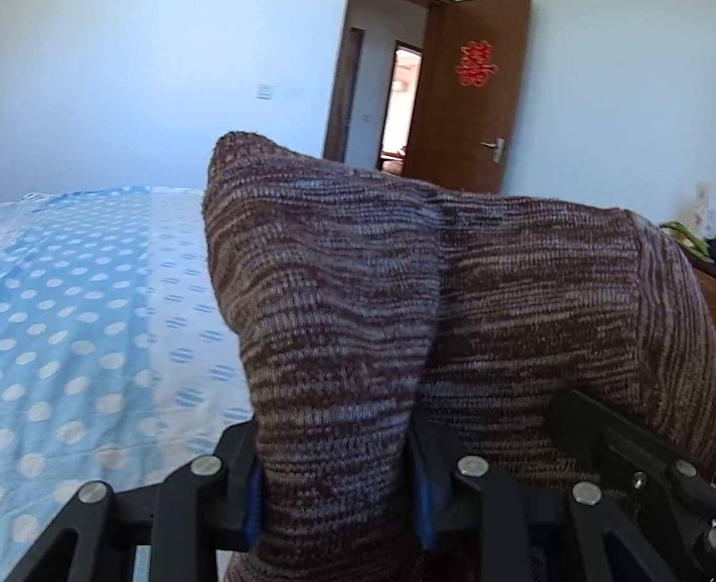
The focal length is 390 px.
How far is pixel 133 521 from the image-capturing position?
0.195ft

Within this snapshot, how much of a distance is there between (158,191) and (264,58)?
127.1cm

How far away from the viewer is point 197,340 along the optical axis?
1.420 ft

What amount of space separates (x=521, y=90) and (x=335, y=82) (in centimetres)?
117.8

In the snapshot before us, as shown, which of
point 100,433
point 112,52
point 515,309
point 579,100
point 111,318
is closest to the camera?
point 515,309

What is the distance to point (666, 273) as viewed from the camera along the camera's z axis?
0.12 meters

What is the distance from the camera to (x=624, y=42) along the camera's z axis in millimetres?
1403

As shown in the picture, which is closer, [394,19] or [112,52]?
[112,52]

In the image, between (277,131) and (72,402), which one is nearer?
(72,402)

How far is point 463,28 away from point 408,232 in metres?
2.89

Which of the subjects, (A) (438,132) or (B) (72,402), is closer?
(B) (72,402)

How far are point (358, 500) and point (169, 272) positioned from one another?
1.980 feet

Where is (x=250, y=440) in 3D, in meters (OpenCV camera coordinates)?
(-0.026, 0.037, 0.087)

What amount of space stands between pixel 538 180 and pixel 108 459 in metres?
2.38

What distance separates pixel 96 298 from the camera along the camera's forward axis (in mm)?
463

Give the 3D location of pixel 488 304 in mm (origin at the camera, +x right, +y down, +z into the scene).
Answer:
(45, 5, 129)

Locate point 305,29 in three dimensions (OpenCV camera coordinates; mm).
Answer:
(-291, -1565, 1912)

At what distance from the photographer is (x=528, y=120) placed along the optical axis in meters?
2.07

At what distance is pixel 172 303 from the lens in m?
0.50

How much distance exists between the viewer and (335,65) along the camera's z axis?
2.10 meters

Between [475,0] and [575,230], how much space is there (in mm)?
2923

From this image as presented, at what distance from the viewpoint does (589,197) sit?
1813 millimetres

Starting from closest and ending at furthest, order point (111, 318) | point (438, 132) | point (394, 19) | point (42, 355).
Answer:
1. point (42, 355)
2. point (111, 318)
3. point (438, 132)
4. point (394, 19)
